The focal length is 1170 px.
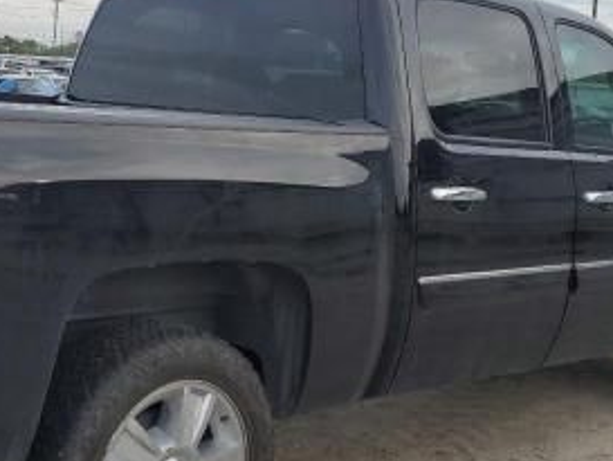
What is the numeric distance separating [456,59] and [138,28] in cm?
130

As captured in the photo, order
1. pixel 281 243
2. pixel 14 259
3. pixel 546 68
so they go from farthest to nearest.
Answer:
pixel 546 68
pixel 281 243
pixel 14 259

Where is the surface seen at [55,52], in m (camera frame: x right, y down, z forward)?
(-16.04, -11.36, 73.37)

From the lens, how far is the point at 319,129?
11.6 ft

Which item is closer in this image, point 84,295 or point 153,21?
point 84,295

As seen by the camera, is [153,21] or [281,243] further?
[153,21]

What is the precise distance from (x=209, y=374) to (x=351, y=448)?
1891mm

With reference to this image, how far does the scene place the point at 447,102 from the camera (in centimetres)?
409

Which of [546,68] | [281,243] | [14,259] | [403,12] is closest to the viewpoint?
[14,259]

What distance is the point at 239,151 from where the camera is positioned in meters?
3.26

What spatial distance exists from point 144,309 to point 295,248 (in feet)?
1.54

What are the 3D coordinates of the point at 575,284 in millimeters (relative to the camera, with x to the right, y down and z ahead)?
(1024, 207, 4637)

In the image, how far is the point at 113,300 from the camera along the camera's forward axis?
125 inches

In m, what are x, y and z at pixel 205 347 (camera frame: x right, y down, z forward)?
(-0.28, 0.32, 3.21)

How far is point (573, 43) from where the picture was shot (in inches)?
193

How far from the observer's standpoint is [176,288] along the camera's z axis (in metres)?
3.32

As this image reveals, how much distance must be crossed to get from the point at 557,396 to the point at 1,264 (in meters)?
3.99

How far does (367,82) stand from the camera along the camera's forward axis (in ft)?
12.6

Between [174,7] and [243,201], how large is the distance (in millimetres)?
1548

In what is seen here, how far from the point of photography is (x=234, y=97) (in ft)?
13.7

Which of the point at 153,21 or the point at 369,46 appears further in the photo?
the point at 153,21

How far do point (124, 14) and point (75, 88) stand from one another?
1.21 feet

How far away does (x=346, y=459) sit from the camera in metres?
4.81
